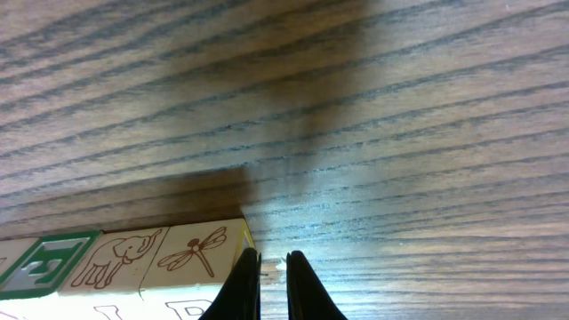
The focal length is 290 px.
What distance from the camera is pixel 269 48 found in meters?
0.08

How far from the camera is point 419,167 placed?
97 millimetres

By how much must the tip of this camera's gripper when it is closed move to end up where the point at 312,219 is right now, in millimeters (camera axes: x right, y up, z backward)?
(12, 12, -17)

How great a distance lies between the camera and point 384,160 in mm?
96

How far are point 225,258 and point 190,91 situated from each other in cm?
5.4

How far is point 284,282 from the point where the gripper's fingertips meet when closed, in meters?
0.04

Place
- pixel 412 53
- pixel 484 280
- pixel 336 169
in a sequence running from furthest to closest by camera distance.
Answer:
pixel 484 280
pixel 336 169
pixel 412 53

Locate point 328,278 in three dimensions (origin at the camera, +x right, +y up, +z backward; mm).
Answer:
(21, -54, -130)

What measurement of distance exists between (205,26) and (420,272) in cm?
12.7

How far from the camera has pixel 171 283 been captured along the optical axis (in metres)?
0.09

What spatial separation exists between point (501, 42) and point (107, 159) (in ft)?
0.42

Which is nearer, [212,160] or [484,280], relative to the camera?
[212,160]

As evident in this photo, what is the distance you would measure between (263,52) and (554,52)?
78mm

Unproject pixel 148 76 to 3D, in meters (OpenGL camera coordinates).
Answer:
(-0.040, 0.024, -0.085)

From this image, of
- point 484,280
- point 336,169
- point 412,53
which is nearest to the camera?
point 412,53

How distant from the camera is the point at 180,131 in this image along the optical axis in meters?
0.09

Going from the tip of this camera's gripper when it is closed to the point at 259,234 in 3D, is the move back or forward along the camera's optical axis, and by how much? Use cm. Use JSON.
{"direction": "forward", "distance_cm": 2.2}

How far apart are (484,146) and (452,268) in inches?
2.36

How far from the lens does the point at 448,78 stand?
0.08m

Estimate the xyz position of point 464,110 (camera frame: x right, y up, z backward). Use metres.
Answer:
(0.055, 0.015, -0.086)

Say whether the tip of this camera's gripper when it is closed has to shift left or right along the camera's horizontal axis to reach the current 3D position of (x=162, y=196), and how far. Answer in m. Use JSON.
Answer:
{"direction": "left", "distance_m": 0.045}

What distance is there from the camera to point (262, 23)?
0.08 meters

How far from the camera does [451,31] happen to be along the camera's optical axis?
0.07 m

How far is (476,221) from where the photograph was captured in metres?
0.11

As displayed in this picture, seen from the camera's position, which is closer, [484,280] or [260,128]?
[260,128]
